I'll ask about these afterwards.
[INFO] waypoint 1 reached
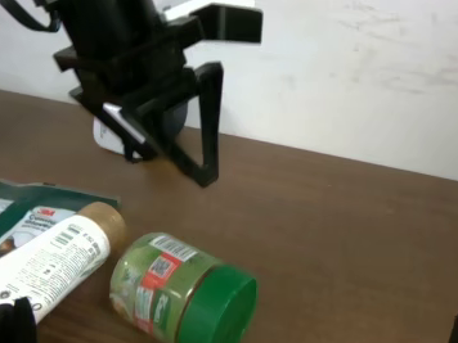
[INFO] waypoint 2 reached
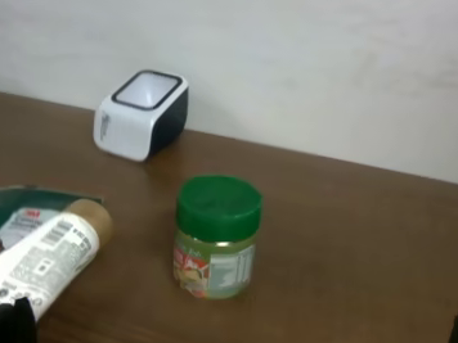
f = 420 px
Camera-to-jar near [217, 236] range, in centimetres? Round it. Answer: The estimated depth of the jar near [217, 236] from the camera is 31 centimetres.
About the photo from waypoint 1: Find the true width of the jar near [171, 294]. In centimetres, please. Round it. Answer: The width across the jar near [171, 294] works out to 6 centimetres.
